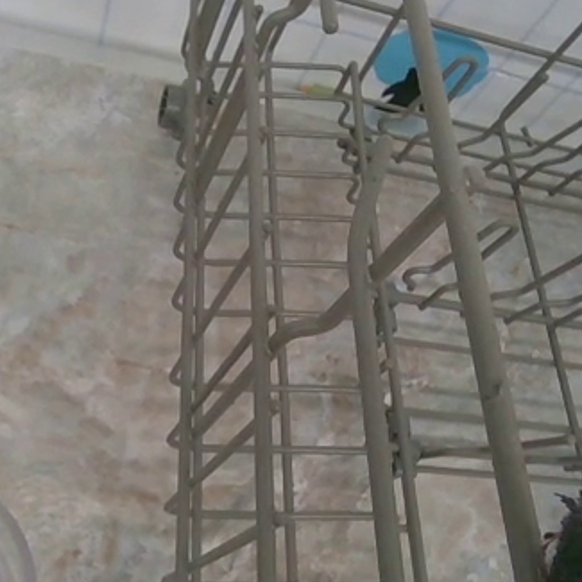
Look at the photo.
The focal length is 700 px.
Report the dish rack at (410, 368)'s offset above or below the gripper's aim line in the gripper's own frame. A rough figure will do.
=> down by 6 inches
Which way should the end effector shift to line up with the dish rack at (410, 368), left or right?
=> right
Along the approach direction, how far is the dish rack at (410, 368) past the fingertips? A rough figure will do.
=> 11 inches
